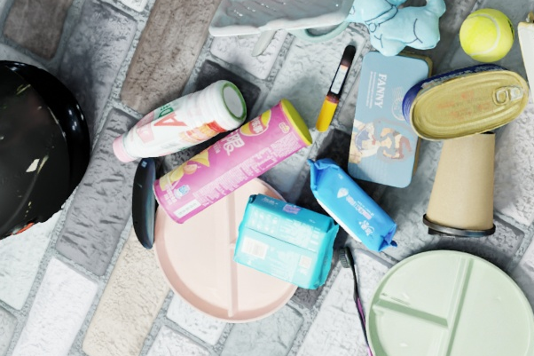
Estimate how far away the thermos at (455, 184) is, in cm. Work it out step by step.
Edges: (462, 137), (462, 237)
True size parallel to the image plane ≈ 12.6 cm
Apparent size = 237 - 137 = 100 px
Focal length ≈ 810 px
Distance from the camera = focal length * true size / apparent size = 810 * 12.6 / 100 = 102.1 cm
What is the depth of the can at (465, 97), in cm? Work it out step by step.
Edges: (403, 114), (529, 89)
True size parallel to the image plane ≈ 15.5 cm
Apparent size = sqrt((529 - 403)^2 + (114 - 89)^2) = 128 px
Distance from the camera = focal length * true size / apparent size = 810 * 15.5 / 128 = 98.1 cm
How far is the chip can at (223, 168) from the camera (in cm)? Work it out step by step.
Edges: (162, 208), (303, 119)
True size parallel to the image plane ≈ 22.0 cm
Apparent size = sqrt((303 - 162)^2 + (208 - 119)^2) = 167 px
Distance from the camera = focal length * true size / apparent size = 810 * 22.0 / 167 = 106.7 cm
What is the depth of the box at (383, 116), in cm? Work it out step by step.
Edges: (398, 55), (377, 183)
True size parallel to the image plane ≈ 16.6 cm
Apparent size = sqrt((398 - 377)^2 + (183 - 55)^2) = 130 px
Distance from the camera = focal length * true size / apparent size = 810 * 16.6 / 130 = 103.4 cm
